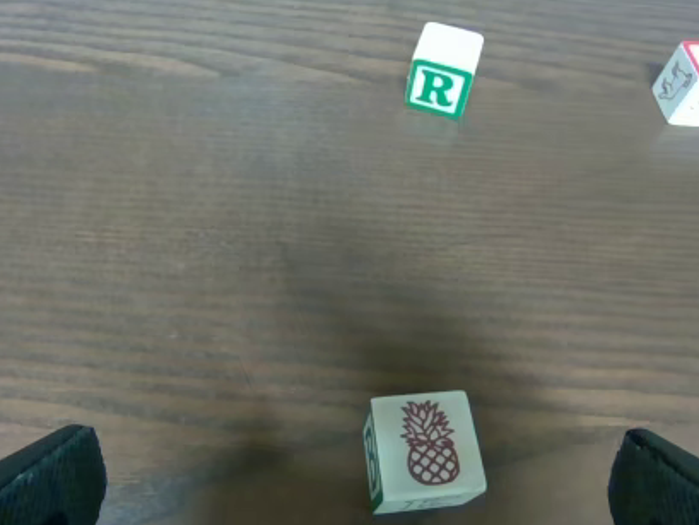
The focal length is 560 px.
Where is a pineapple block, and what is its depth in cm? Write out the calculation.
Location: (426, 472)
Edges: (417, 395), (429, 507)
Apparent size = sqrt((429 - 417)**2 + (507 - 395)**2) = 113 px
True size ~ 3.1 cm
Depth = focal length * true size / apparent size = 560 * 3.1 / 113 = 15.4 cm
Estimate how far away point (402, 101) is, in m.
0.28
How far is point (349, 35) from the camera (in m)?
0.31
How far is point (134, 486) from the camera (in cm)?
17.6
